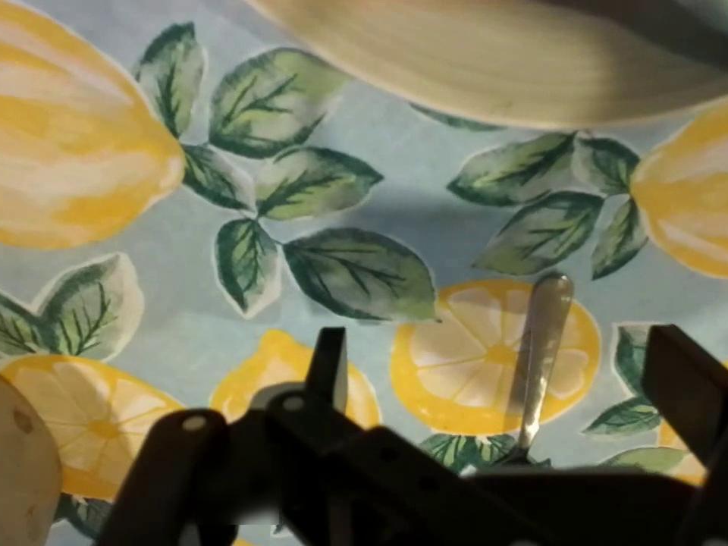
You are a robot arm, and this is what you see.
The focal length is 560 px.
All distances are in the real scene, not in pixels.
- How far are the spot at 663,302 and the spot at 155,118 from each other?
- 17.1 centimeters.
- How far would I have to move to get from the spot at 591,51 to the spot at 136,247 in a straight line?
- 13.6 centimeters.
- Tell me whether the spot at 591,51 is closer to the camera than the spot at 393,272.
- Yes.
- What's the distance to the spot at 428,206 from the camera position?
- 16.8 centimeters.
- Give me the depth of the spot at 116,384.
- 20.2 centimeters.
